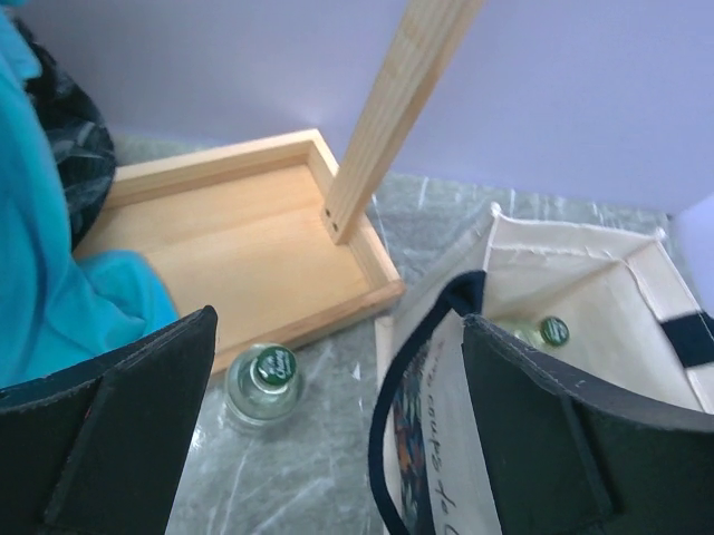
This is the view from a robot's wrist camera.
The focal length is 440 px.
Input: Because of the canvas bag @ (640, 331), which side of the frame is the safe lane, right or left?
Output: left
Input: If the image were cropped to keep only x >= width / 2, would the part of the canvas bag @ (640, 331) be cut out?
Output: no
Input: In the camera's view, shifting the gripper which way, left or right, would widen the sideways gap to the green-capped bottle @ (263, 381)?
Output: right
